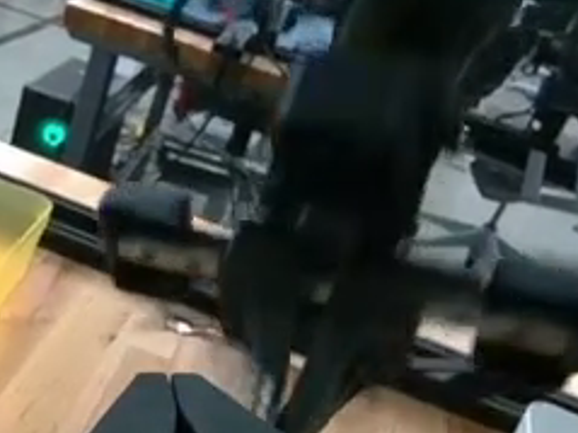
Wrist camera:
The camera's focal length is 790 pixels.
| lens-to-point at x=354, y=296 distance | 29.0 cm |
| the point at x=54, y=117 distance from the point at x=538, y=361 | 203.1 cm |
| depth difference (the point at x=54, y=117 farther than the point at x=325, y=257) | 187.0 cm |
| the point at x=574, y=78 depth from viewpoint | 176.5 cm |
| depth at the point at x=538, y=361 | 30.2 cm |
| sensor-to-point at x=247, y=250 distance | 29.4 cm |
| the point at x=402, y=214 observed depth | 30.1 cm |
